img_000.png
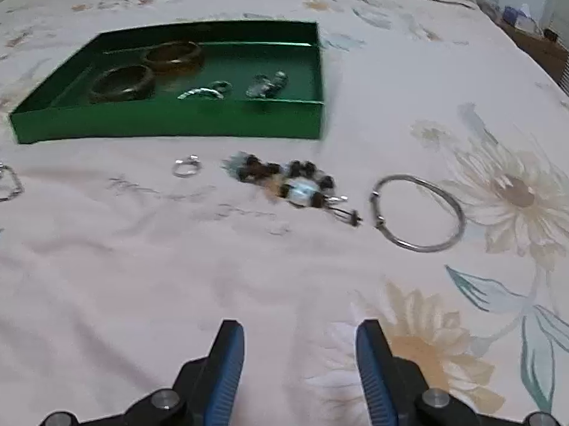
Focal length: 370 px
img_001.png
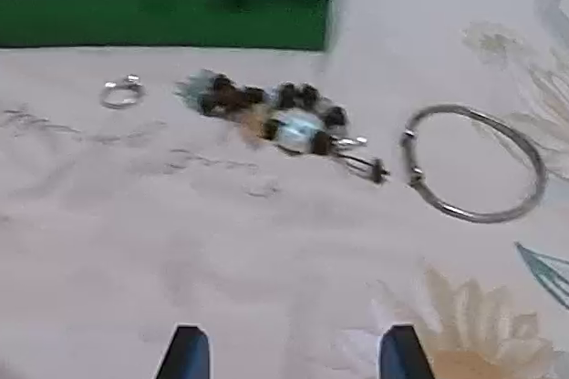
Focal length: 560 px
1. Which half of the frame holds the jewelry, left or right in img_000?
right
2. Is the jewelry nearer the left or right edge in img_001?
right
